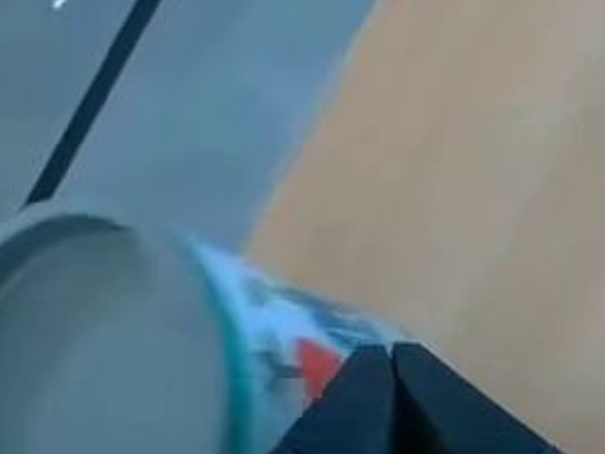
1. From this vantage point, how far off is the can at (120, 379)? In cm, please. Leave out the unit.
11.6
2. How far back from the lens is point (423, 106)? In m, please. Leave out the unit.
0.187
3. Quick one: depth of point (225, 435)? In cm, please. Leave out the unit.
10.2
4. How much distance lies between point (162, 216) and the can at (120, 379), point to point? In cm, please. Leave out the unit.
146.7
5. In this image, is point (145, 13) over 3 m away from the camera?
no
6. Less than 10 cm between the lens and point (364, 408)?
yes
